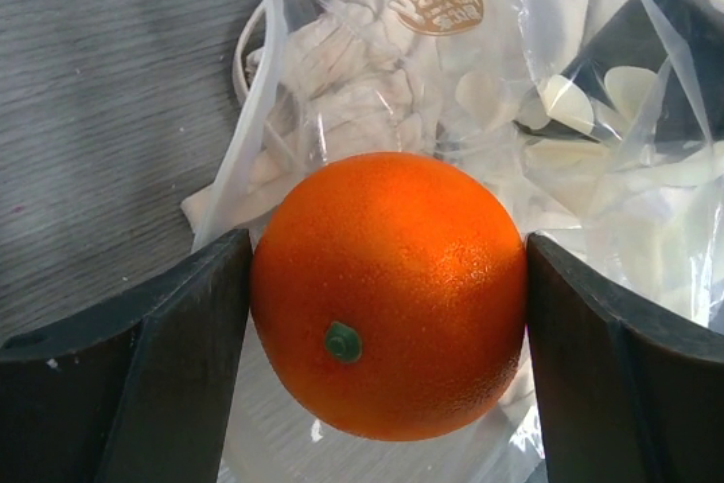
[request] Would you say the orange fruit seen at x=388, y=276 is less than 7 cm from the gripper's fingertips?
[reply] yes
